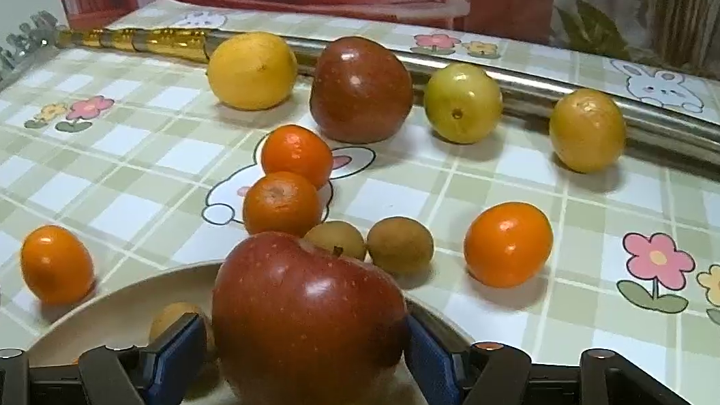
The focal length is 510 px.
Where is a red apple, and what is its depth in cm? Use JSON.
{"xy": [307, 324], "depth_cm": 11.6}
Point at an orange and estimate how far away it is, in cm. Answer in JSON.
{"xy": [508, 241], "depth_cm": 19.9}
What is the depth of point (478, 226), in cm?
20.9
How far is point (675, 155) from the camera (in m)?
0.27
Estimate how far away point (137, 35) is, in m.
0.46
